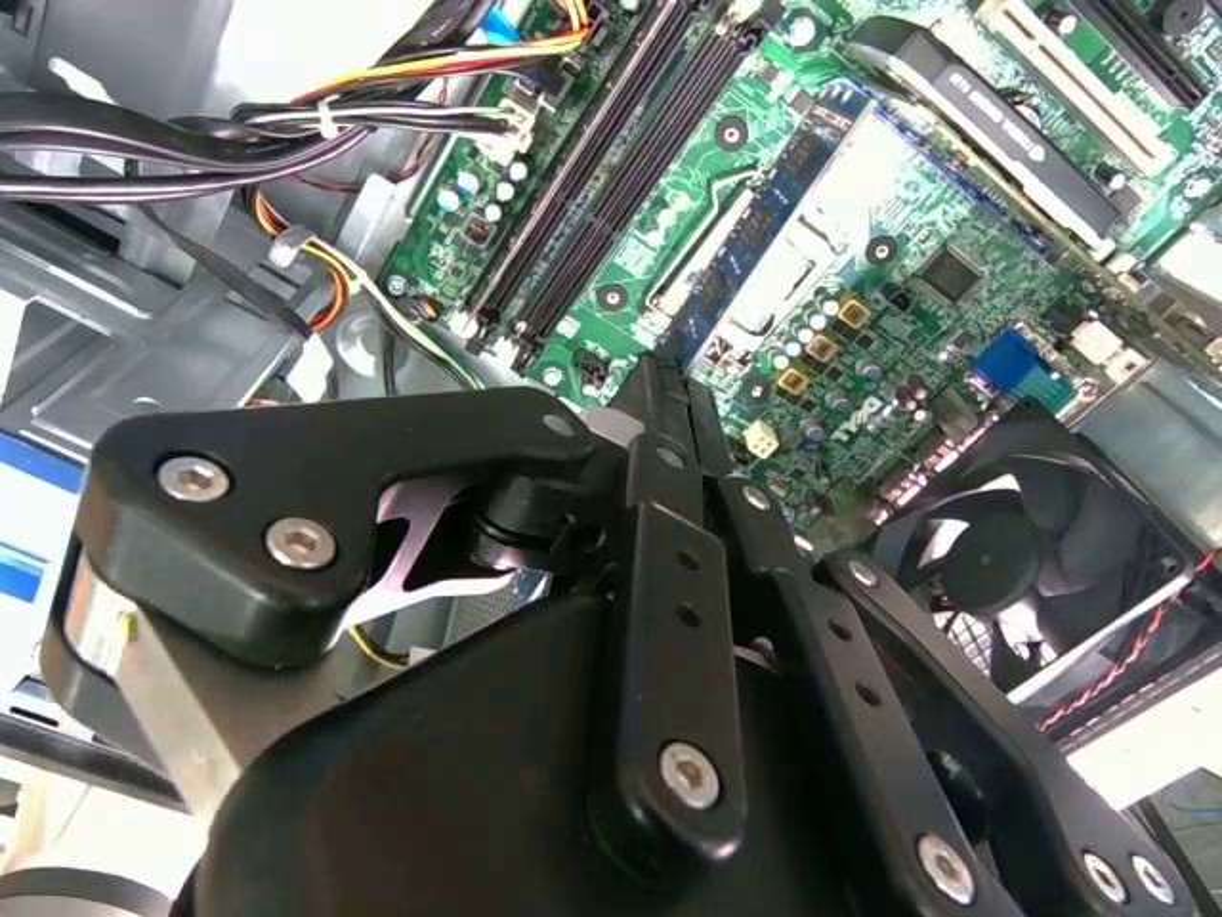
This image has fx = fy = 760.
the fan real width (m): 0.06
